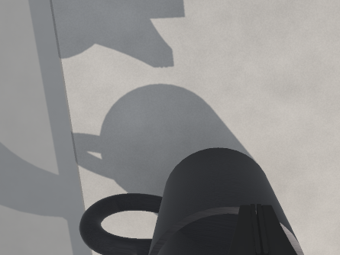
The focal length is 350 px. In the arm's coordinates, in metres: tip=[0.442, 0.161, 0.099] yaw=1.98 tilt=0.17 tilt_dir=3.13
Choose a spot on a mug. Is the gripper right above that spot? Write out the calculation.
Mug: at (197, 242)
Going straight down, the gripper lands at: (231, 139)
Error right in the picture: about -0.023 m
Error up in the picture: about -0.068 m
Picture right, in the arm's axes = (cos(yaw), sin(yaw)) = (cos(1.98), sin(1.98)) = (-0.398, 0.917)
Picture up, in the arm's axes = (-sin(yaw), cos(yaw)) = (-0.917, -0.398)
Move = error right * picture right + error up * picture up = -0.023 * (-0.398, 0.917) + (-0.068) * (-0.917, -0.398) = (0.072, 0.006) m
Goal = tip + move = (0.442, 0.161) + (0.072, 0.006) = (0.514, 0.167) m
Length of the move = sqrt(0.072^2 + 0.006^2) = 0.072 m
Lined up (within 0.02 m)? 0.072 >= 0.02, so no
